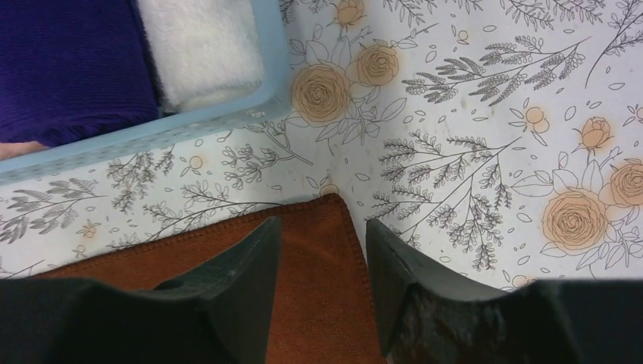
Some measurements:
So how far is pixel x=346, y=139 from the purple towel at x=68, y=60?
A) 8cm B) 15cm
B
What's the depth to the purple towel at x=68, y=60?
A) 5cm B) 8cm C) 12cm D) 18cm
C
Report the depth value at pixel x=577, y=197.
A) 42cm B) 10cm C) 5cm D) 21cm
D
